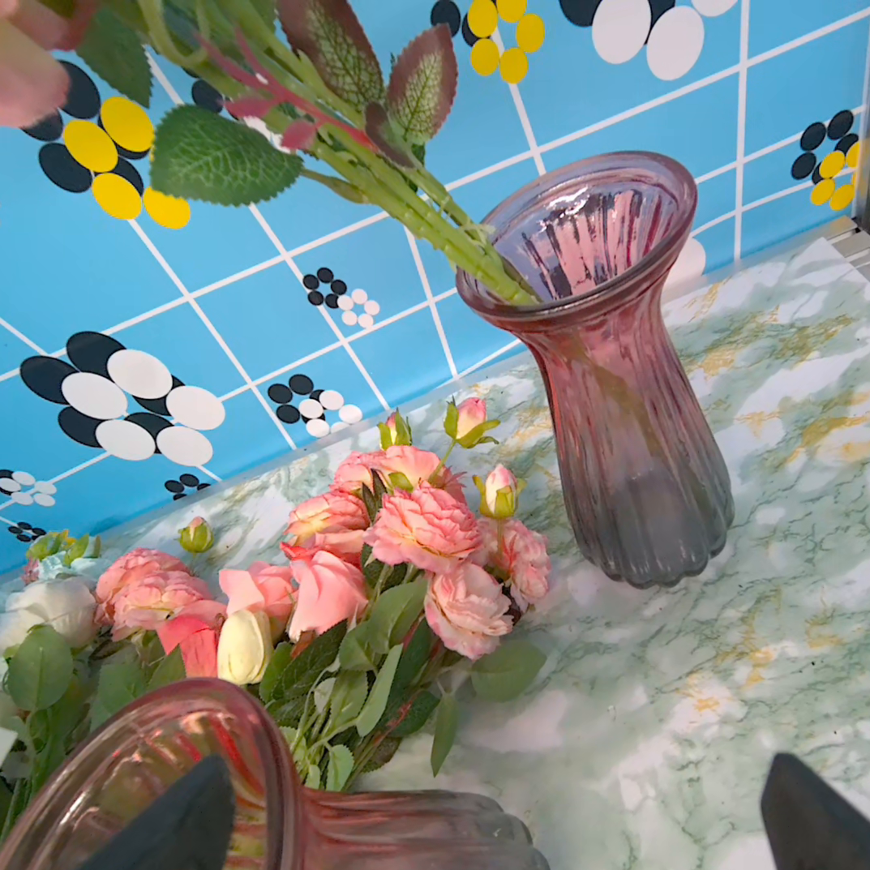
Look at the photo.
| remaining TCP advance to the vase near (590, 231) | 202 mm. |
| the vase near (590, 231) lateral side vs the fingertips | Right. |
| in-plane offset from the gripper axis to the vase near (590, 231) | Right 46 mm, up 71 mm. |
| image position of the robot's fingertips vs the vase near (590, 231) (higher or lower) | Lower. |
